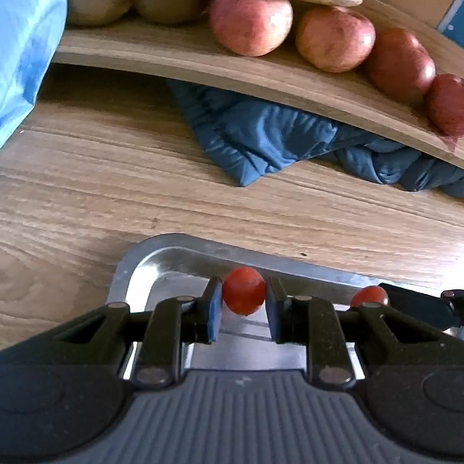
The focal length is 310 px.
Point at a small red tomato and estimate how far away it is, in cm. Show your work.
Location: (244, 289)
Endpoints: (228, 274), (259, 306)
Span in the image = √((259 - 228)² + (306 - 274)²) = 45 px
True span ≈ 2.2 cm
Distance from the camera = focal length × true span / span in the image = 310 × 2.2 / 45 = 15.2 cm
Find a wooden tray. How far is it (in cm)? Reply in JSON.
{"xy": [304, 88], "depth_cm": 22.5}
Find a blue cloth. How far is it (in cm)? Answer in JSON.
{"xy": [253, 137], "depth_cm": 23.6}
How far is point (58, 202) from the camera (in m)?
0.197
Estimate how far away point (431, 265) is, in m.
0.252
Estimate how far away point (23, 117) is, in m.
0.210
